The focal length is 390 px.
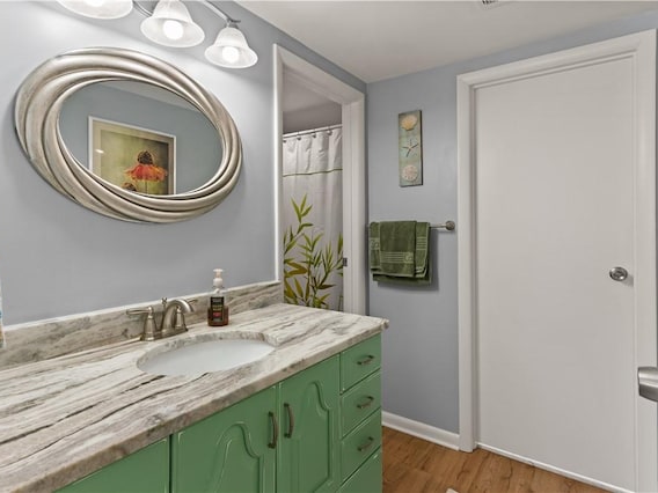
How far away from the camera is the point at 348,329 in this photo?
54.5 inches

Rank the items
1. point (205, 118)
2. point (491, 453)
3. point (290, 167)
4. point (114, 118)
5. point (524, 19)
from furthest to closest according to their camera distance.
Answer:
1. point (290, 167)
2. point (491, 453)
3. point (524, 19)
4. point (205, 118)
5. point (114, 118)

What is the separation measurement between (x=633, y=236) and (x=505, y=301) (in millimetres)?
642

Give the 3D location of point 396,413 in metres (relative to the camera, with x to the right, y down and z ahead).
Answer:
(0.43, 1.06, 2.43)

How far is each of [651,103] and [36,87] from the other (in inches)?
90.3

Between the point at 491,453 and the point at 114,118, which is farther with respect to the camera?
the point at 491,453

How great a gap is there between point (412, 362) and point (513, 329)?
62cm

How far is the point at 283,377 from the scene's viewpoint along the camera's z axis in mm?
1014

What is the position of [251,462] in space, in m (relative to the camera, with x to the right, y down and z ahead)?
(-0.19, 0.53, 0.95)

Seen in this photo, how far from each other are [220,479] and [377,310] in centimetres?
174

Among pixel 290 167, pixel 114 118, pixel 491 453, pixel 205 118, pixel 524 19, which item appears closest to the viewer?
pixel 114 118

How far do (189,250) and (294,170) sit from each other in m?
1.71

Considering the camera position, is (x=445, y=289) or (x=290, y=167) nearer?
(x=445, y=289)

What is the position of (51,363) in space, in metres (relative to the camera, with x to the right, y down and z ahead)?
(-0.73, 0.31, 1.00)

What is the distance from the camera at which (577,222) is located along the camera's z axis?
1.90 meters

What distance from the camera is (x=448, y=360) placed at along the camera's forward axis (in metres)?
2.23

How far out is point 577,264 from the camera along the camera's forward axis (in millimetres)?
1910

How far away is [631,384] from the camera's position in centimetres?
181

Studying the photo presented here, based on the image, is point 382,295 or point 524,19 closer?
point 524,19

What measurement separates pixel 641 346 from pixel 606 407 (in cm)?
36

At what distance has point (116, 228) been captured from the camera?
1.22 meters

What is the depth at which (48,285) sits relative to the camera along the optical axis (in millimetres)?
1066

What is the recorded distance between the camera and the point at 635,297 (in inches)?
69.4
